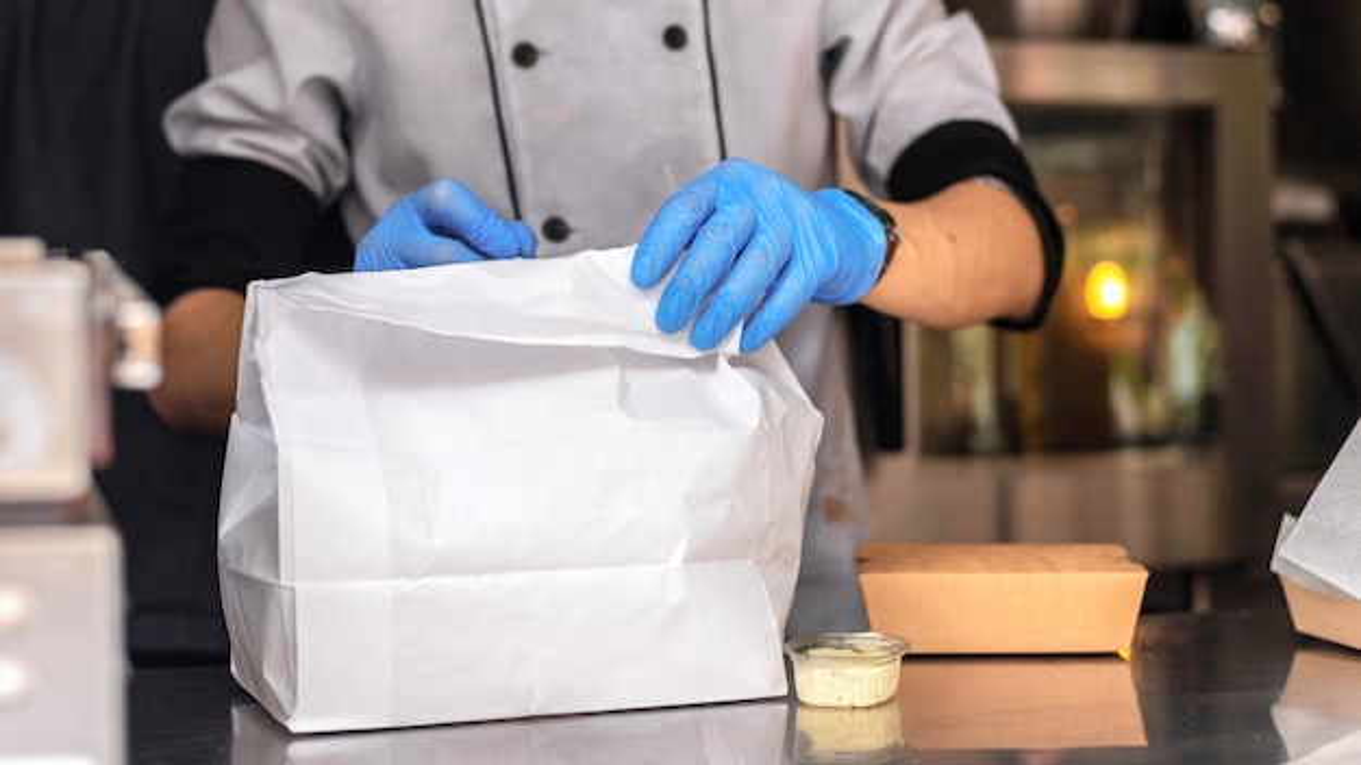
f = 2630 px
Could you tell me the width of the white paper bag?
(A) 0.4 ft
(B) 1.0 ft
(B) 1.0 ft
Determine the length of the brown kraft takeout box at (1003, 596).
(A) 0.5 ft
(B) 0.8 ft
(A) 0.5 ft
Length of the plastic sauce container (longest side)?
0.2 ft.
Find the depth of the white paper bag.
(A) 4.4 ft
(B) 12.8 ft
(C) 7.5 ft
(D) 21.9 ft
(A) 4.4 ft
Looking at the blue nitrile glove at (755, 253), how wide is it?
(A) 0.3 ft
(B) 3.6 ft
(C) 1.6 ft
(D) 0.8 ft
(A) 0.3 ft
